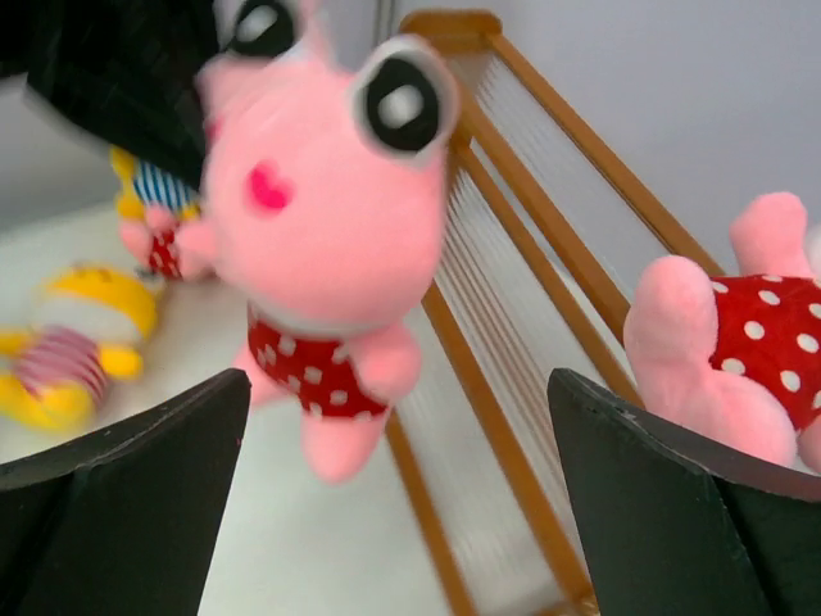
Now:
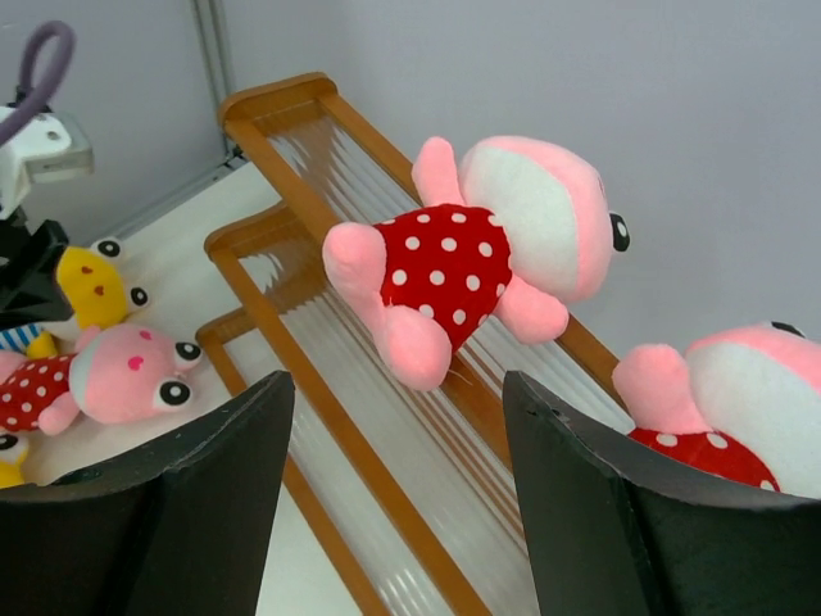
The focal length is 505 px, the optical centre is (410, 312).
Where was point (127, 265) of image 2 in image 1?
hidden
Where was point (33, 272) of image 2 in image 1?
moved
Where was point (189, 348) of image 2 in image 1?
hidden
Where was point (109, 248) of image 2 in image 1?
hidden
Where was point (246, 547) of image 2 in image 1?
on the gripper
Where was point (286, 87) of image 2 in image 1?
[462, 15]
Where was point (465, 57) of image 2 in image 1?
[617, 34]
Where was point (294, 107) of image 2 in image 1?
[462, 35]
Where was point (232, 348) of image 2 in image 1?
hidden
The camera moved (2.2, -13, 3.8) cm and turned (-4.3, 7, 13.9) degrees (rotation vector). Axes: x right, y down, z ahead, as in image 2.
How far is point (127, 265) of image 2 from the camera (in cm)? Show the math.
Match in image 1: hidden, so can't triangulate
Depth ~ 67.0 cm
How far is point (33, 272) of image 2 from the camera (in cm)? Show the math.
Match in image 1: it moved, so can't triangulate
Depth ~ 34.6 cm
